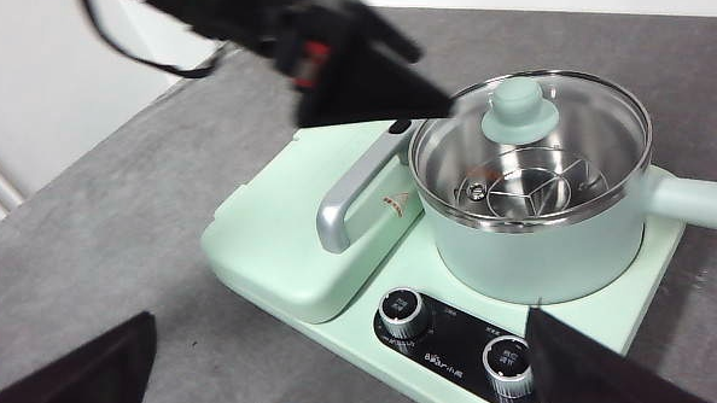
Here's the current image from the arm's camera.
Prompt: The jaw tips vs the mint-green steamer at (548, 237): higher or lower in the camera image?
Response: In the camera image, the jaw tips appear lower than the mint-green steamer at (548, 237).

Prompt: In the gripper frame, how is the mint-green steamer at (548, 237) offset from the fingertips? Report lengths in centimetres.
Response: Move 12.7 cm right, 7.1 cm down and 19.8 cm forward.

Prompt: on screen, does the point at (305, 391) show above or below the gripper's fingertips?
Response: The point at (305, 391) appears below the gripper's fingertips in the picture.

